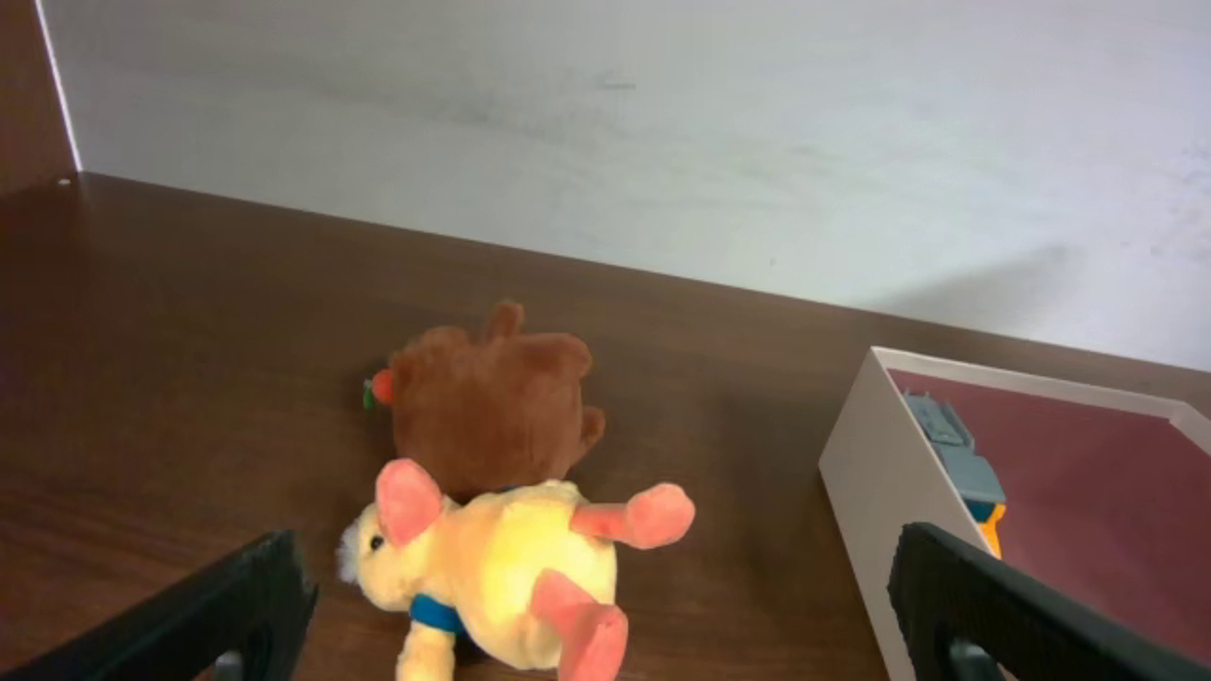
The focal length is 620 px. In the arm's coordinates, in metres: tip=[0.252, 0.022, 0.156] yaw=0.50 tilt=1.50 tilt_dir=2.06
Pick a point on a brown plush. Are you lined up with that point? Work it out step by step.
Brown plush: at (494, 424)
Going straight down, the gripper lands: below the picture
Error right in the picture: about -0.034 m
Error up in the picture: about 0.165 m
Picture right, in the arm's axes = (cos(yaw), sin(yaw)) = (cos(0.50), sin(0.50)) = (0.878, 0.479)
Picture up, in the arm's axes = (-sin(yaw), cos(yaw)) = (-0.479, 0.878)
Move = error right * picture right + error up * picture up = -0.034 * (0.878, 0.479) + 0.165 * (-0.479, 0.878) = (-0.109, 0.129) m
New position = tip + move = (0.252, 0.022) + (-0.109, 0.129) = (0.143, 0.151) m
Distance to move = sqrt((-0.109)^2 + 0.129^2) = 0.169 m
Lined up (within 0.02 m)? 0.169 >= 0.02, so no
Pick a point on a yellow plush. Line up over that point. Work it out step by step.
Yellow plush: at (498, 566)
Going straight down, the gripper lands: below the picture
Error right in the picture: about -0.020 m
Error up in the picture: about 0.084 m
Picture right, in the arm's axes = (cos(yaw), sin(yaw)) = (cos(0.50), sin(0.50)) = (0.878, 0.479)
Picture up, in the arm's axes = (-sin(yaw), cos(yaw)) = (-0.479, 0.878)
Move = error right * picture right + error up * picture up = -0.020 * (0.878, 0.479) + 0.084 * (-0.479, 0.878) = (-0.058, 0.064) m
New position = tip + move = (0.252, 0.022) + (-0.058, 0.064) = (0.194, 0.086) m
Distance to move = sqrt((-0.058)^2 + 0.064^2) = 0.086 m
Already lined up (within 0.02 m)? 0.086 >= 0.02, so no
